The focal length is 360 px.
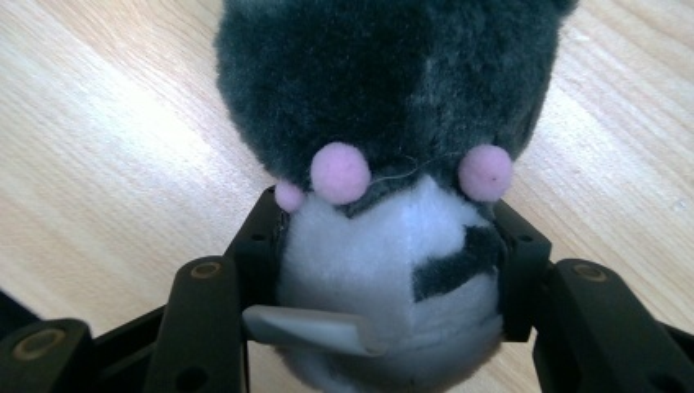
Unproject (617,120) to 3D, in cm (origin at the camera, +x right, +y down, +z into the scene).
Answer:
(9.1, -2.5, 11.9)

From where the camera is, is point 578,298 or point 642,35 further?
point 642,35

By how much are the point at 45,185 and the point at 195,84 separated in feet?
0.216

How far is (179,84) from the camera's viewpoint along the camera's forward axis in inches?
4.69

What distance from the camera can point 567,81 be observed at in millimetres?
117

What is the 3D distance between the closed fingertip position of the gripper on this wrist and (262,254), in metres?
0.047

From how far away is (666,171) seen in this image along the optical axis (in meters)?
0.121

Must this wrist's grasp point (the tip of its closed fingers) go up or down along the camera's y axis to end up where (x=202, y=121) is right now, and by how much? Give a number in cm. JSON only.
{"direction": "up", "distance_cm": 3.2}

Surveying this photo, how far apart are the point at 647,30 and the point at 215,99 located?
14.3 centimetres

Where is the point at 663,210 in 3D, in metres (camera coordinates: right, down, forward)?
(0.110, 0.005, 0.123)

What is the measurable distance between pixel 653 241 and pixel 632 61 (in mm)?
62

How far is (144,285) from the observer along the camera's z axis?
0.425ft

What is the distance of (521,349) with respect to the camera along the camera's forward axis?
13.1 cm

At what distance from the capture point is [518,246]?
7.0 cm

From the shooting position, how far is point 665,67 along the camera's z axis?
116 mm

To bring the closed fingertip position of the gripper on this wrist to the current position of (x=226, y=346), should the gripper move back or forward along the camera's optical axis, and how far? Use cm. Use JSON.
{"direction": "back", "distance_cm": 6.1}

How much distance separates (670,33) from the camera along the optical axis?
11.4 cm

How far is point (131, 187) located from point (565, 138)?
15.1 cm

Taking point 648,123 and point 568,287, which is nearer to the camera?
point 568,287

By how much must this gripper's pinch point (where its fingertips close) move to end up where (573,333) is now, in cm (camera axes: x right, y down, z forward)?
(2.8, 1.6, -5.5)

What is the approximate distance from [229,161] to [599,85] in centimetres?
12.7

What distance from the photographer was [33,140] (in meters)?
0.123

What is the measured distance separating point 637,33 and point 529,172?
0.055 meters

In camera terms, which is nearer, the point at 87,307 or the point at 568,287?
the point at 568,287

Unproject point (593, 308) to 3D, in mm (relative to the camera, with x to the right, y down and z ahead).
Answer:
(41, 19, 58)
